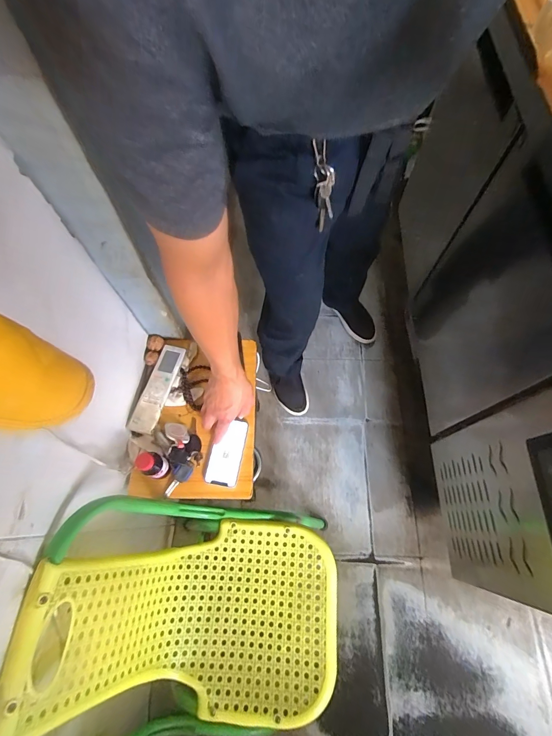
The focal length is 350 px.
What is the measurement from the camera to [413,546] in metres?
1.00

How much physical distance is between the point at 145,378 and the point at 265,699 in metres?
0.65

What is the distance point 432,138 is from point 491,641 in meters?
1.44

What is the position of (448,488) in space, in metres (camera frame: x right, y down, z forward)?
(0.417, 0.290, 0.840)

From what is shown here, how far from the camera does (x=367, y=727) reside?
869mm

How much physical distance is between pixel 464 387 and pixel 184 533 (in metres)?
0.95

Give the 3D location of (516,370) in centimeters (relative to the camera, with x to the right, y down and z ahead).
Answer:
(65.8, 0.7, 95.4)

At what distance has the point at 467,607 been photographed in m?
0.94

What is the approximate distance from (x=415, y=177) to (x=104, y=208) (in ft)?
3.50

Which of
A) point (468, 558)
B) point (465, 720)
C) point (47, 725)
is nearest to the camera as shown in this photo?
point (47, 725)

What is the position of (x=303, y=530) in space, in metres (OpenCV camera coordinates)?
(0.056, 0.333, 0.713)

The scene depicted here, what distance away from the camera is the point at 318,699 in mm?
611

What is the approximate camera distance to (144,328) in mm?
752

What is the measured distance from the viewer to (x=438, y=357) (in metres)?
1.16

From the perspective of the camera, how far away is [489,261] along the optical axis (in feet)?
2.18

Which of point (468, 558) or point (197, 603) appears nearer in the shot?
point (197, 603)

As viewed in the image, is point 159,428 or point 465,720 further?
point 465,720

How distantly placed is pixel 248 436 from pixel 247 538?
212 millimetres

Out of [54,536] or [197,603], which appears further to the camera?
[197,603]

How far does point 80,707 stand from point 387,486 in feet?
2.83

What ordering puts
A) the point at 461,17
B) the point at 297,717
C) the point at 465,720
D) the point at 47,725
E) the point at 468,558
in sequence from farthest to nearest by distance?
the point at 465,720 > the point at 468,558 > the point at 297,717 > the point at 47,725 > the point at 461,17

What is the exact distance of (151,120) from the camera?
0.713 ft

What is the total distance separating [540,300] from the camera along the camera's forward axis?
0.94 m
